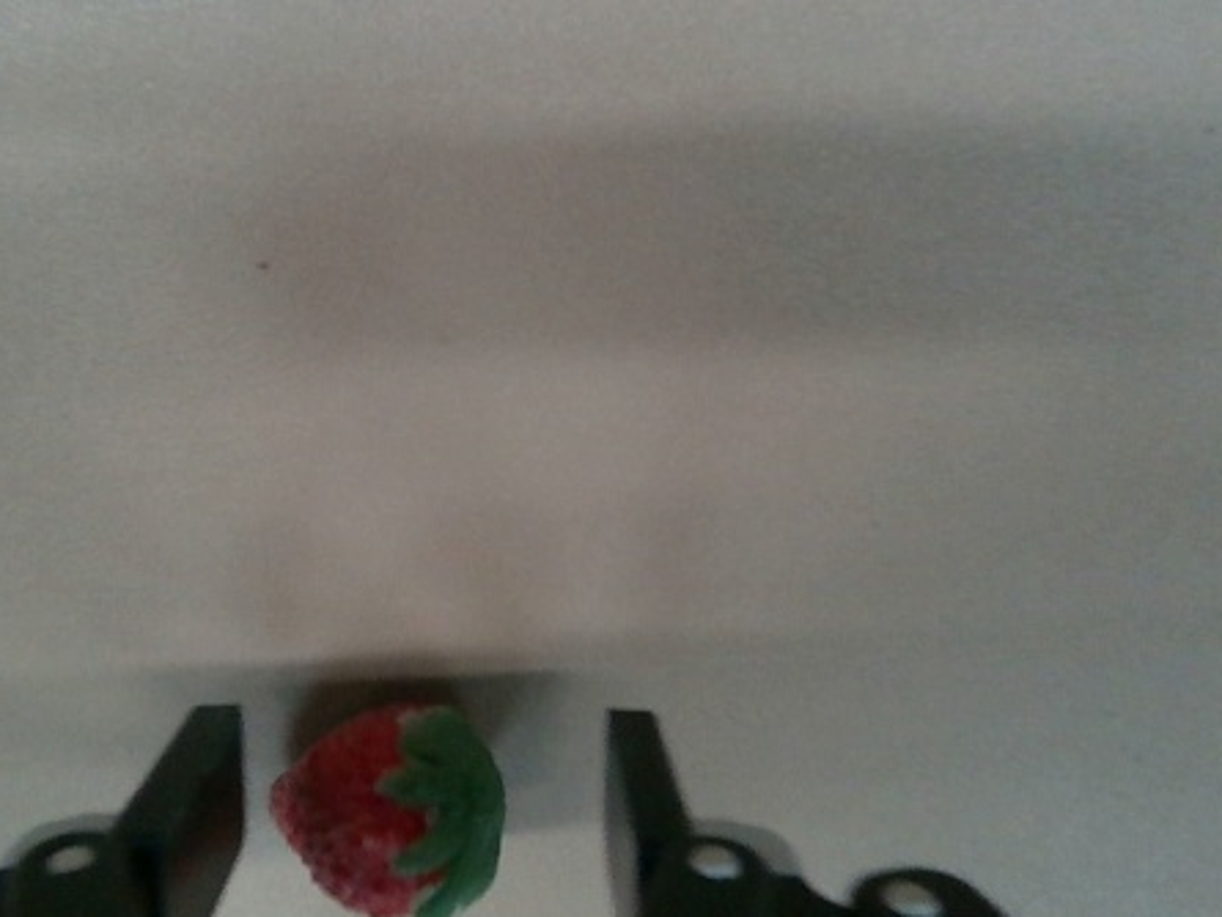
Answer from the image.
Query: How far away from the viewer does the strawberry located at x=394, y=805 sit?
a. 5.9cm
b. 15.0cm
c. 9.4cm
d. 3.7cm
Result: b.
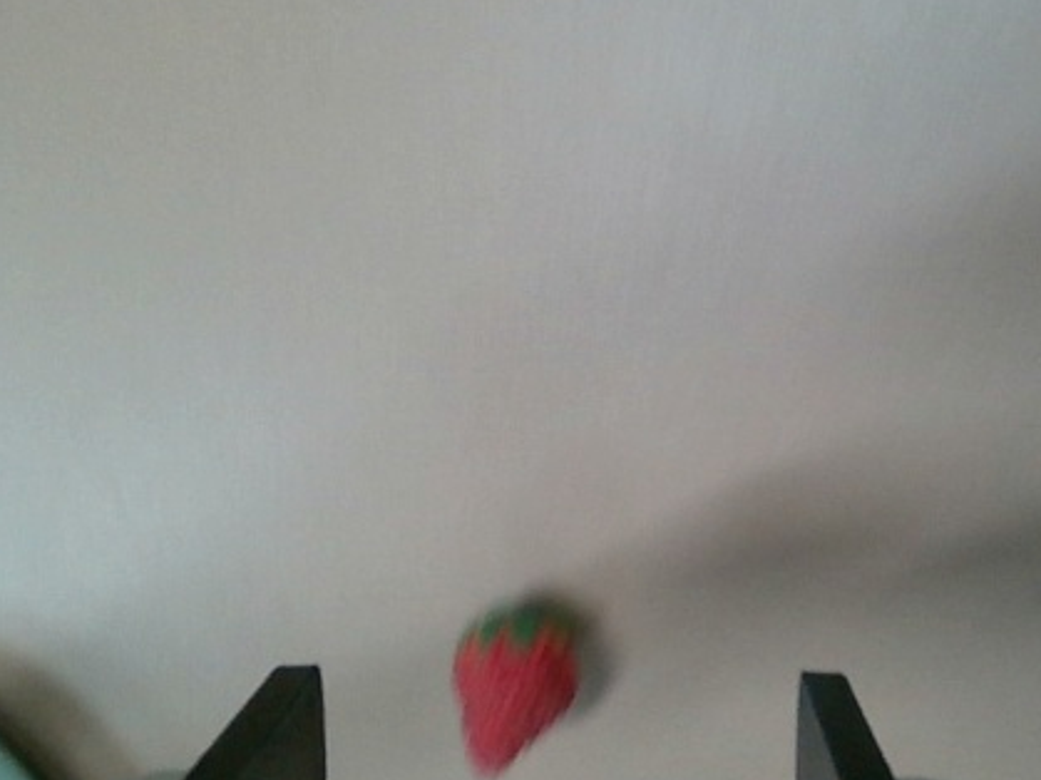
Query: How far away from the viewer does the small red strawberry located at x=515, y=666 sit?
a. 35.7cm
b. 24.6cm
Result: b.
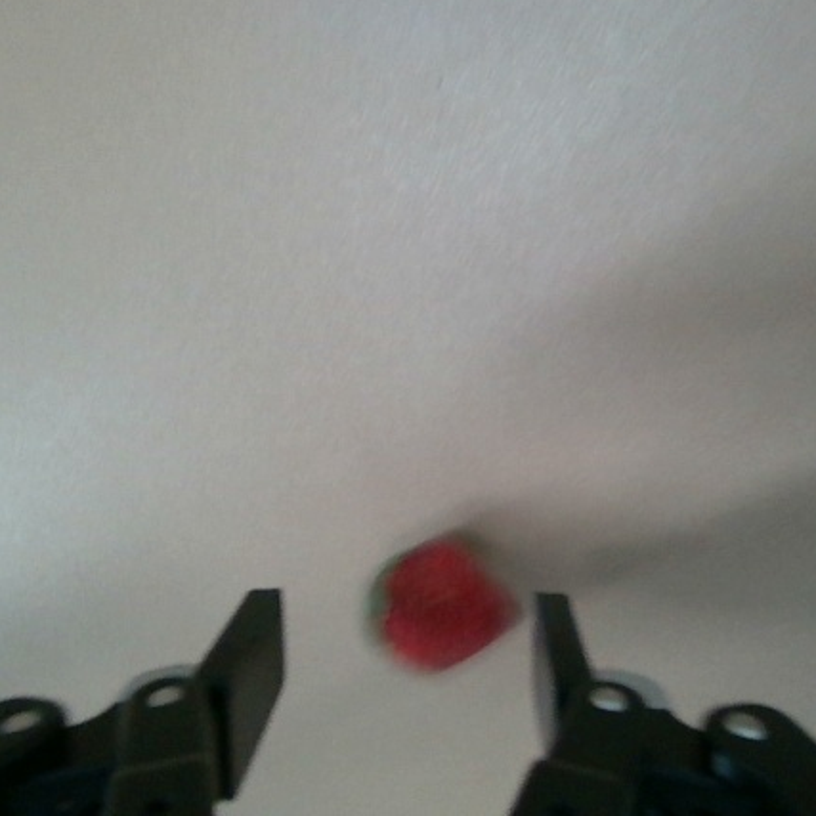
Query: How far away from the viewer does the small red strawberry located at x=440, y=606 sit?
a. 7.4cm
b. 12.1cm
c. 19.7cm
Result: c.
